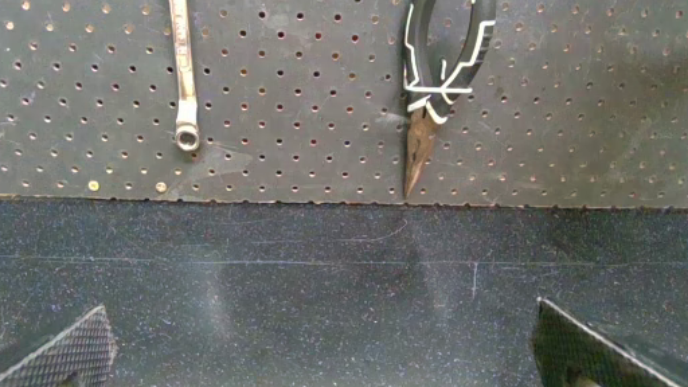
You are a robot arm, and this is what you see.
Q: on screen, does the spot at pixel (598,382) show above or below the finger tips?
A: In the picture, the spot at pixel (598,382) is below the finger tips.
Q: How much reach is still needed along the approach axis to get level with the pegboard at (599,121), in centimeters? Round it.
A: I'd say 26 cm.
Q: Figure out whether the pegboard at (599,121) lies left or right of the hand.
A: Right.
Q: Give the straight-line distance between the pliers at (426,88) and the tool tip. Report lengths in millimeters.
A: 221 mm.
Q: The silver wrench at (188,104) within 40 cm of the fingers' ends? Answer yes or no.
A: yes
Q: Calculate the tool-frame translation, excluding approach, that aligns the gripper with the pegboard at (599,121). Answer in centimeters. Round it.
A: It's 21 cm to the right and 4 cm down.
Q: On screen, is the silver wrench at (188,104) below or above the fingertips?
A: In the 2D image, the silver wrench at (188,104) is above the fingertips.
